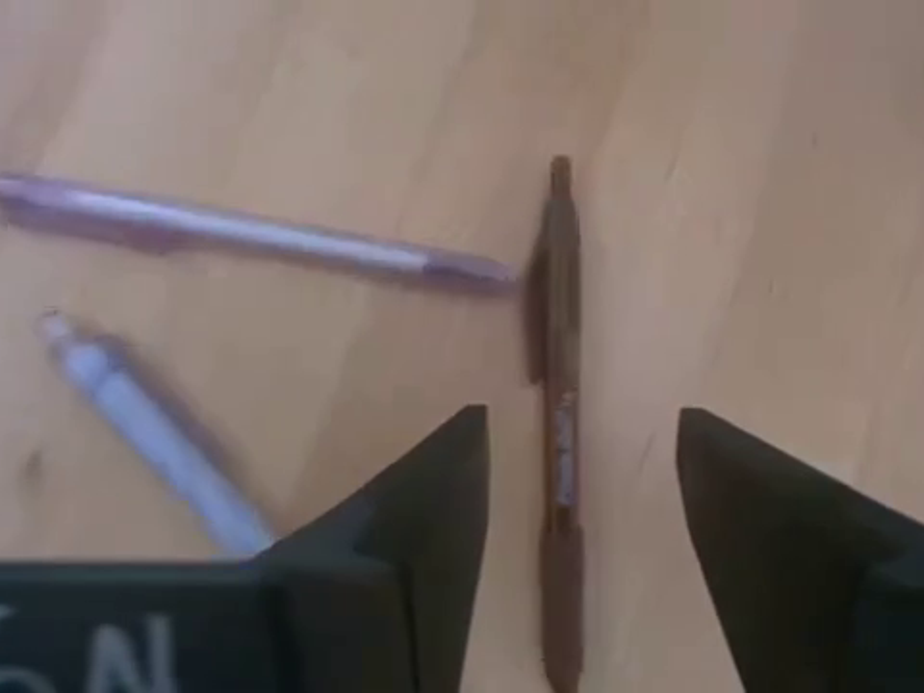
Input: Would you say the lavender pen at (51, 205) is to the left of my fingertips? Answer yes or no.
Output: Yes.
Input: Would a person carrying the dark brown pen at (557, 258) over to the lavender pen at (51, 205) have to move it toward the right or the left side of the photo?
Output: Left.
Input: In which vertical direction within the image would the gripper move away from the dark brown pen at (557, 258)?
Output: Down.
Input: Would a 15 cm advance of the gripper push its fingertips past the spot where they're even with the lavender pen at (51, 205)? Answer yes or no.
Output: Yes.
